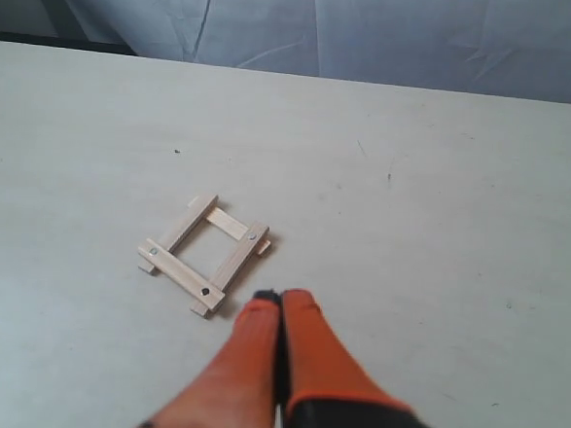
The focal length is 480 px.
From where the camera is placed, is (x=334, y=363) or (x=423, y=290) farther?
(x=423, y=290)

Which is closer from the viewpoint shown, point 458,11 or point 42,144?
point 42,144

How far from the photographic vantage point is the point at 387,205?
20.39 inches

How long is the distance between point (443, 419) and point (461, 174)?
0.906ft

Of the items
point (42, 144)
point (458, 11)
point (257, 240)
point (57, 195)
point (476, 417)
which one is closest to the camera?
point (476, 417)

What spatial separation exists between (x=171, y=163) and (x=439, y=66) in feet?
1.484

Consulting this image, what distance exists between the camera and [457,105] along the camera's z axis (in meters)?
0.630

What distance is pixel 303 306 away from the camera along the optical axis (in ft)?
0.350

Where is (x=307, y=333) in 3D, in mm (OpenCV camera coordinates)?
(4, 23, 94)

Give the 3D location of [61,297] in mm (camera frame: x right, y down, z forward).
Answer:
(-212, 79, 460)

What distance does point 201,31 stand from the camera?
87.0cm

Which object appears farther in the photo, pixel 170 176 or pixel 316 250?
pixel 170 176

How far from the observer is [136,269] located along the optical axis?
477 millimetres

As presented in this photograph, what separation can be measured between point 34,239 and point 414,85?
0.607 m

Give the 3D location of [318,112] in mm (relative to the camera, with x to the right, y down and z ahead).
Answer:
(44, -136, 636)

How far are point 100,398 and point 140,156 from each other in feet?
0.968

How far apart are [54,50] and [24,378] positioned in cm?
56.3

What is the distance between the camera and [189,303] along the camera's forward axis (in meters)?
0.449

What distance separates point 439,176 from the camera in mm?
544

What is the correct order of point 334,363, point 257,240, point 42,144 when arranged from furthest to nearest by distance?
1. point 42,144
2. point 257,240
3. point 334,363

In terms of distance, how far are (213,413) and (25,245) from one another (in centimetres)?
50.8

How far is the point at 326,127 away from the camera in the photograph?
61.3 cm

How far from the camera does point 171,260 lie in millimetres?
472
